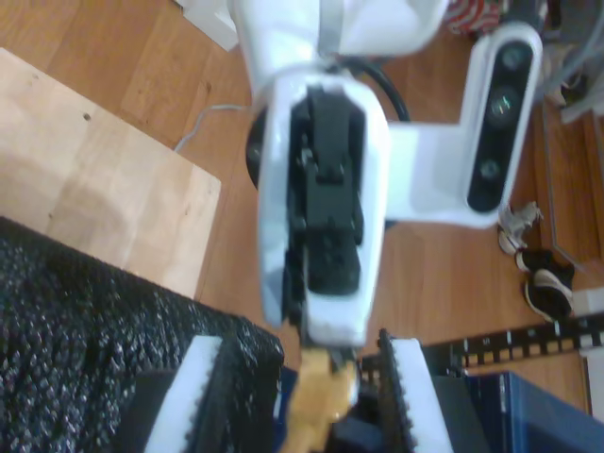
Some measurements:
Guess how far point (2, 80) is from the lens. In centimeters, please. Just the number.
59.4
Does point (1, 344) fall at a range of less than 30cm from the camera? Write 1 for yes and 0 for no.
0
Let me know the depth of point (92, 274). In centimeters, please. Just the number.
49.2
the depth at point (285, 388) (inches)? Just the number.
25.2
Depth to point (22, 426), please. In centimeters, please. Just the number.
42.5
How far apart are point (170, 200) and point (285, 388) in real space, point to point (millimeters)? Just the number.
260
